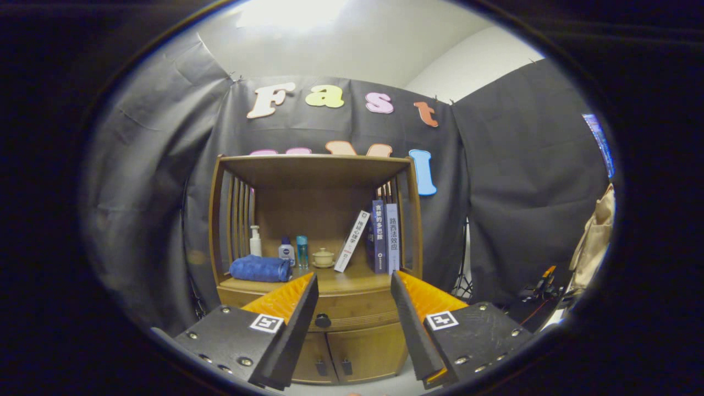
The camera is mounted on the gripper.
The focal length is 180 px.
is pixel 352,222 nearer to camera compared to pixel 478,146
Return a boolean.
true
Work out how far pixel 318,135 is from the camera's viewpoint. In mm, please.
910 mm
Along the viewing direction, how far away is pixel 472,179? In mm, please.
1019 mm
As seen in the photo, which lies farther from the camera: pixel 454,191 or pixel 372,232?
pixel 454,191
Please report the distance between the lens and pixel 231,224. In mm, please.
445 mm
